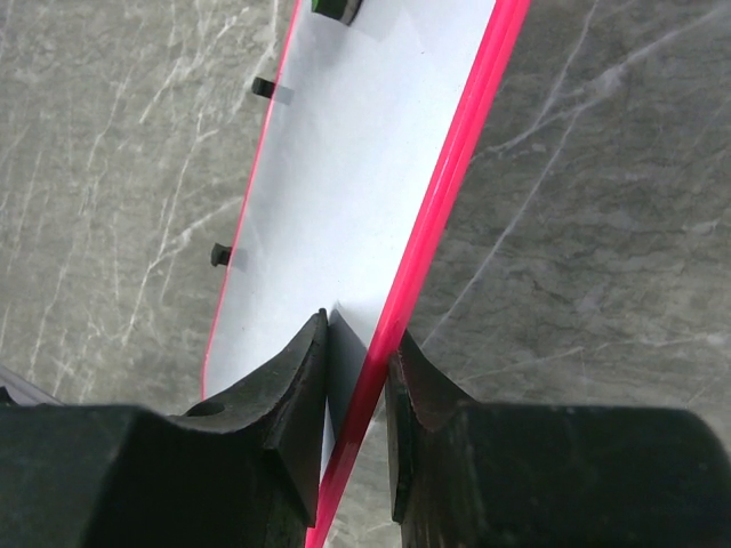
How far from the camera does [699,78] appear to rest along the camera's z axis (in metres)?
0.251

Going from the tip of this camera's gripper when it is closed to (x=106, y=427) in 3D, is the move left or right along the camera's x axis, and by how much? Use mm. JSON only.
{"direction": "left", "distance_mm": 16}

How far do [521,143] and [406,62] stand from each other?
18.5 cm

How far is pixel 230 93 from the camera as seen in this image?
1.313 feet

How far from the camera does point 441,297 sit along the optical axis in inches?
13.06

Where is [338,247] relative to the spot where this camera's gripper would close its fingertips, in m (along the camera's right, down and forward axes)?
(-0.007, -0.027, 0.007)

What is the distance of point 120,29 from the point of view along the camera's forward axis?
17.97 inches

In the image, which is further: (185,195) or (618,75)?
(185,195)

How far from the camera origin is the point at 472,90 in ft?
0.325

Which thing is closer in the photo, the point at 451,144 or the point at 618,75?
the point at 451,144

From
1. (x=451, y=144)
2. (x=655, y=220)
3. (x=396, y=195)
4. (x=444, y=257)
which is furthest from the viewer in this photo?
(x=444, y=257)

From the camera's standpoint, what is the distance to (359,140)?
6.16 inches

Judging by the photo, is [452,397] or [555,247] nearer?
[452,397]

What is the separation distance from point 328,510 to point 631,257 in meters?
0.239

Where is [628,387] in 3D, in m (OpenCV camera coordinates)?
(0.161, 0.074, 0.282)

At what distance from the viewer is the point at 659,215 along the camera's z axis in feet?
0.871

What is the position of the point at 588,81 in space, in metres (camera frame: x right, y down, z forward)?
(0.132, -0.118, 0.275)

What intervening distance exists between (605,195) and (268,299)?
21.3cm

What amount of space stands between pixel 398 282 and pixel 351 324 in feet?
0.091

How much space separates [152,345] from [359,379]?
437 millimetres

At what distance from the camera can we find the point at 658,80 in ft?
0.850

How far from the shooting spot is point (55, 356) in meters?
0.574

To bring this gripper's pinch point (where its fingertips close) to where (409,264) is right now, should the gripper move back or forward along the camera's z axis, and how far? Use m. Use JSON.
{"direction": "back", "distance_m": 0.039}

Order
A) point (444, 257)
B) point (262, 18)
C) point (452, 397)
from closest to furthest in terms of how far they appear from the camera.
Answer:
point (452, 397)
point (444, 257)
point (262, 18)

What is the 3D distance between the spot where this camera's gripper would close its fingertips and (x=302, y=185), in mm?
89

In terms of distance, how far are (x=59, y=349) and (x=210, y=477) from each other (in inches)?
25.42

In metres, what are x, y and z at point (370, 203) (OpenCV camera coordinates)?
(-0.001, -0.021, 0.138)
